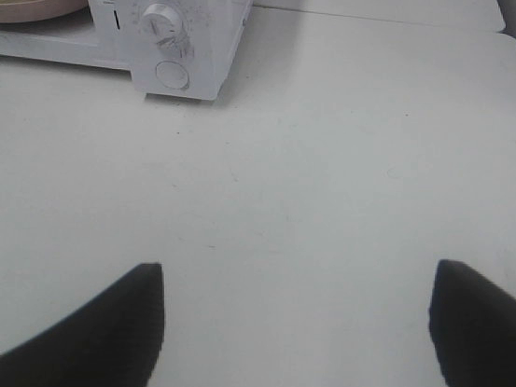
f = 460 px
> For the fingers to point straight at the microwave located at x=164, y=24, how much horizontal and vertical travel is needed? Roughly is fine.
Left 12 centimetres and up 5 centimetres
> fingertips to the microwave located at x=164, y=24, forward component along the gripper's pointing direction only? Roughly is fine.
36 centimetres
